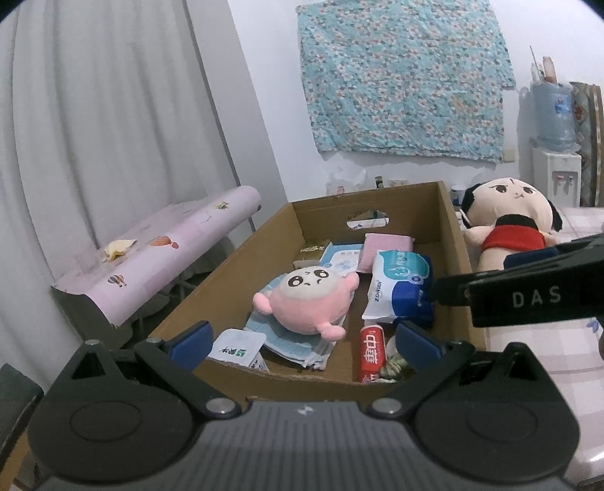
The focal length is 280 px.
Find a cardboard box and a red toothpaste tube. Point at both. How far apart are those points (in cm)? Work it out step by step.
Cardboard box: pixel (249, 242), depth ≈ 39.4 cm
Red toothpaste tube: pixel (371, 353), depth ≈ 26.4 cm
Offset in the image plane ≈ 18.8 cm
Depth offset = 39.4 - 26.4 = 13.0 cm
Straight-line distance = √(offset in the image plane² + depth offset²) = √(18.8² + 13.0²) = 22.9 cm
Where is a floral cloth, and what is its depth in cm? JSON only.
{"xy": [403, 76], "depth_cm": 133.8}
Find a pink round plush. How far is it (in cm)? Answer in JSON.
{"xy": [305, 298], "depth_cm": 30.4}
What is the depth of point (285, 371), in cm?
29.8
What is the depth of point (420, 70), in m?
1.275
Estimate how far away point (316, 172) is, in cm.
177.2
